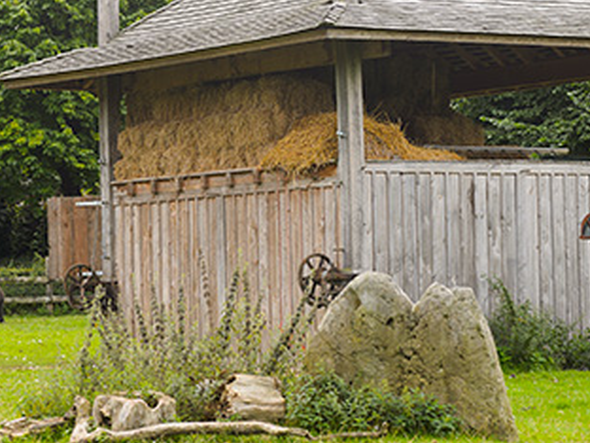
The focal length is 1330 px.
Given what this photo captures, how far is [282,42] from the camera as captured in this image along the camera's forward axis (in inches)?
668

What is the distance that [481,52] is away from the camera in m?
21.4

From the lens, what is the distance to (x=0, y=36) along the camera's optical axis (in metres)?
38.0

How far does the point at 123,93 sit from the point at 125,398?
10.3m

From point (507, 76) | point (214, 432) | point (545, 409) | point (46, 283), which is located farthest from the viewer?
point (46, 283)

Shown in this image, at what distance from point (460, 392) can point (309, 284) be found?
531cm

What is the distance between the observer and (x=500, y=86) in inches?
895

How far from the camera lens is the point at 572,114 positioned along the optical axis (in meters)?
30.7

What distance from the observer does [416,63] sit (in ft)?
65.2

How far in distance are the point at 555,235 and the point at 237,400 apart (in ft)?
27.0

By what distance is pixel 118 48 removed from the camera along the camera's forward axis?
20.0 metres

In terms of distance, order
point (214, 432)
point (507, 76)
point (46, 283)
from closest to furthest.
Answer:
point (214, 432), point (507, 76), point (46, 283)

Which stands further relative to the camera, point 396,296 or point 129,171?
point 129,171

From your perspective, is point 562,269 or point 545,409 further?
point 562,269

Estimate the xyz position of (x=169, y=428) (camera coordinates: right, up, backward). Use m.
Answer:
(-1.04, -1.72, -11.07)

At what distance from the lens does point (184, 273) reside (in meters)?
19.3

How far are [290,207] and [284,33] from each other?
99.1 inches

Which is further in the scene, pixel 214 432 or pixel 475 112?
pixel 475 112

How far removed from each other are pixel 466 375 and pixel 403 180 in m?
5.81

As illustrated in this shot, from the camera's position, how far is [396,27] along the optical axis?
54.5 feet

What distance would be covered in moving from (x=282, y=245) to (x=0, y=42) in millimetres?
21781

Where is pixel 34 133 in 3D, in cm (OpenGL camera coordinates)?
(-715, 243, -3631)

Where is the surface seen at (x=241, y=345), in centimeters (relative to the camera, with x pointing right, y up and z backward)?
(-51, -117, -1267)
